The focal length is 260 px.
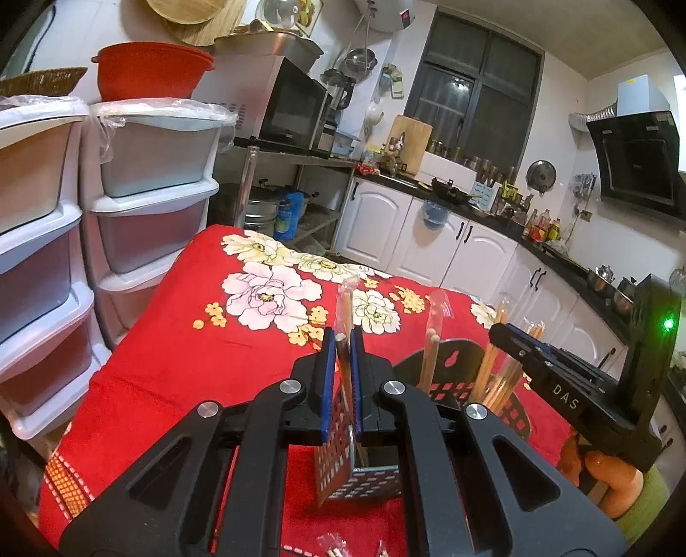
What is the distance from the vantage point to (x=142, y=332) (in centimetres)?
27.0

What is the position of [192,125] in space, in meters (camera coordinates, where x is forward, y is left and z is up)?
(0.379, 0.280, 0.277)

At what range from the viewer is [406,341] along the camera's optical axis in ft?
1.368

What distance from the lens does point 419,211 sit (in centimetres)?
165.0

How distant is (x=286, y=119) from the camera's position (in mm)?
698

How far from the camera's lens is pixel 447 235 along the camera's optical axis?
5.416 ft

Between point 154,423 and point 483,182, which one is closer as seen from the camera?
point 154,423

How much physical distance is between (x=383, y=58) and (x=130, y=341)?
2222mm

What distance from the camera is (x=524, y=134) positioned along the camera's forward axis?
66.59 inches

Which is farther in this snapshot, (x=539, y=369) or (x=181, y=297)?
(x=181, y=297)

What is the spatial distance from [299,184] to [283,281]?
4.842 feet

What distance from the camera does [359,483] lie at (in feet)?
0.481

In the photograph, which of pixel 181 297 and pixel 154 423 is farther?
pixel 181 297

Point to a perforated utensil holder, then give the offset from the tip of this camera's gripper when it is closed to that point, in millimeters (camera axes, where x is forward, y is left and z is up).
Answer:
[368,479], offset (11, -18, -107)

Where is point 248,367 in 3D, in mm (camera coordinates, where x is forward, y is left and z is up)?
(293, 113, -113)

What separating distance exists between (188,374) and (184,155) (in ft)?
1.423

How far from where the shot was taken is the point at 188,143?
0.426 m

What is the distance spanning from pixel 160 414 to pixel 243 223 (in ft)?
1.843
